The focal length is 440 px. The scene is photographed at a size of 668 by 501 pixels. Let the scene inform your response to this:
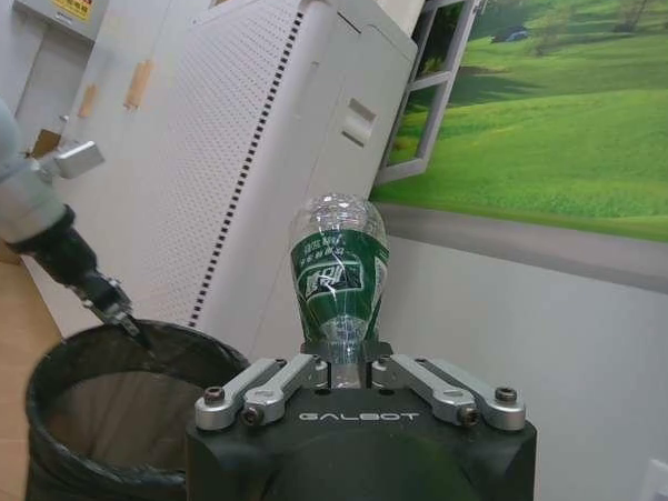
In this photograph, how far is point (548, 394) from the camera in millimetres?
811

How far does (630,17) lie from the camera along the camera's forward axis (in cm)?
88.0

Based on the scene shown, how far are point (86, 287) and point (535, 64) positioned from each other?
40.23 inches

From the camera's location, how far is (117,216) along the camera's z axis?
1141 millimetres

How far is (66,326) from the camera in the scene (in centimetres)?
132.1

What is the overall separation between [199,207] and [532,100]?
764mm

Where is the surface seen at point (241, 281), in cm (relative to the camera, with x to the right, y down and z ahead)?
(-15.7, 5.3, 74.0)

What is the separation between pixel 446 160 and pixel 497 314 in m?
0.416

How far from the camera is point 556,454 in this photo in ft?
2.550

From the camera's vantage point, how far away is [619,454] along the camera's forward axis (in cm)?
71.5

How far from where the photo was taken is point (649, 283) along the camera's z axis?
2.444ft

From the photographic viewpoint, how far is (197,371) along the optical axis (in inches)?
21.89

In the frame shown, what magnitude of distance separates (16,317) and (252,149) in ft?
4.585

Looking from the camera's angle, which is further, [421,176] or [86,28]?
[86,28]

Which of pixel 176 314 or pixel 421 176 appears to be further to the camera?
pixel 421 176

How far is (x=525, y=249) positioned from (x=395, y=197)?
39.6 cm

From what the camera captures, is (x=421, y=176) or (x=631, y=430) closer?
(x=631, y=430)

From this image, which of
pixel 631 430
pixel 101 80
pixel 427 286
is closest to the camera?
pixel 631 430

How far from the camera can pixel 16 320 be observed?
5.060ft

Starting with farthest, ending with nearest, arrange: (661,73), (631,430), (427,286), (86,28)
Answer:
(86,28) → (427,286) → (661,73) → (631,430)

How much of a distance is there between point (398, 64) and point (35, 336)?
145.7cm

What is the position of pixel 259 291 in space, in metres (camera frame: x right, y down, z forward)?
(-0.132, 0.073, 0.769)

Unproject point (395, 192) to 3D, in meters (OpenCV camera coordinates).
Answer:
(0.168, -0.159, 1.204)
